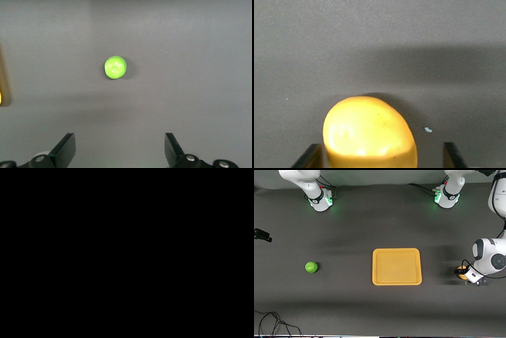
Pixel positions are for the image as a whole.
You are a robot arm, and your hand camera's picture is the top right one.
Q1. wrist cam: the potato seen at x=370, y=156 above or below the jaws' center line, how far
In centimeters, please. Tell me briefly.
A1. It's 1.7 centimetres up.

